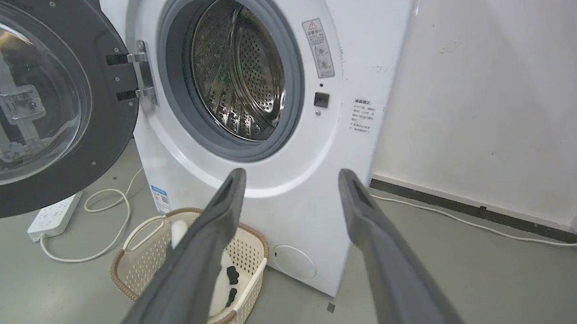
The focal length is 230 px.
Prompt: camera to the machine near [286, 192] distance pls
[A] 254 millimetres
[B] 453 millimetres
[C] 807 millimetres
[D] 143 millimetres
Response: B

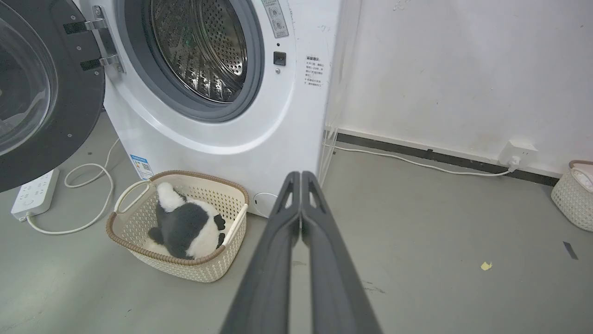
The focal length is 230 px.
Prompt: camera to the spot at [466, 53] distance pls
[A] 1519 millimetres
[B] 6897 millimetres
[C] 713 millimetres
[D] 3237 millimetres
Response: C

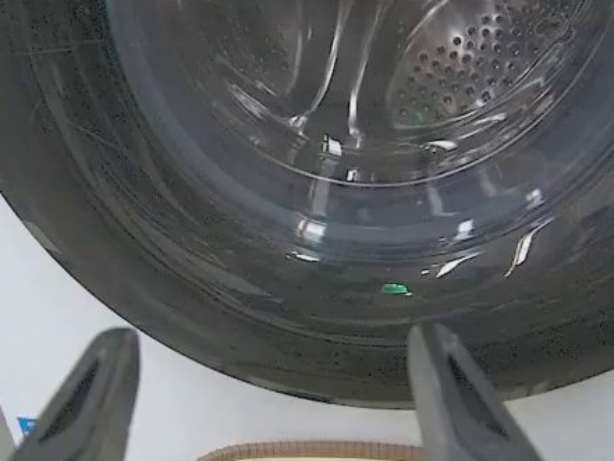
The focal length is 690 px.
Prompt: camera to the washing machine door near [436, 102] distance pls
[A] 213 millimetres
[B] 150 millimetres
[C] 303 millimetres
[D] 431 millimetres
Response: D

